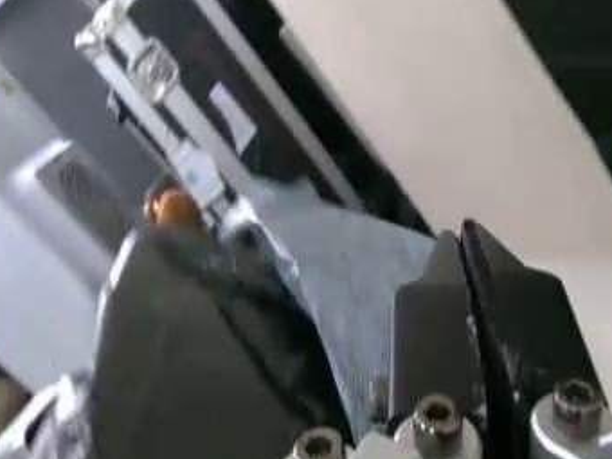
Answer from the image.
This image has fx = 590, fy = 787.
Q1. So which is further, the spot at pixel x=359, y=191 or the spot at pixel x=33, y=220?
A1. spot at pixel x=33, y=220

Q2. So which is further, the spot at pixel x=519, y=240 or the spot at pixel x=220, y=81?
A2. spot at pixel x=220, y=81

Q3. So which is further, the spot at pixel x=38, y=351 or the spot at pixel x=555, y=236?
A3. spot at pixel x=38, y=351

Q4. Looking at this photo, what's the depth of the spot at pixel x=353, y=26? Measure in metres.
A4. 0.68

